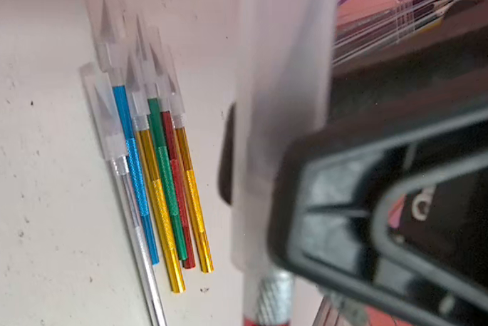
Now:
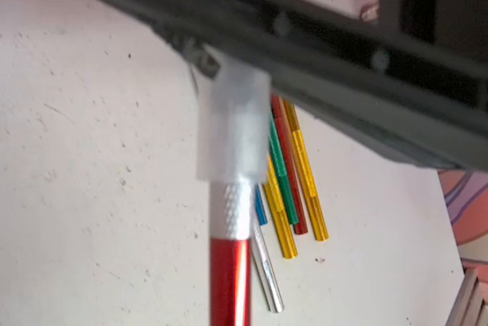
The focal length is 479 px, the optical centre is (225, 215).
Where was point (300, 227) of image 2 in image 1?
[189, 262]
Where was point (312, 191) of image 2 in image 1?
[201, 227]
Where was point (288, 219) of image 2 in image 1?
[177, 256]
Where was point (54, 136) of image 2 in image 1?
out of view
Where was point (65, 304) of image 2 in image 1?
out of view
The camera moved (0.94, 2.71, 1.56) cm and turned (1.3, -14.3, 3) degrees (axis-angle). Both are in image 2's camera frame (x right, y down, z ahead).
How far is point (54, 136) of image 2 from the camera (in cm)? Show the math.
Match in image 1: out of view, so can't triangulate
Depth by eye ≈ 17.1 cm
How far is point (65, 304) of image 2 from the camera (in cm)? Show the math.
Match in image 1: out of view, so can't triangulate
Depth by eye ≈ 16.4 cm
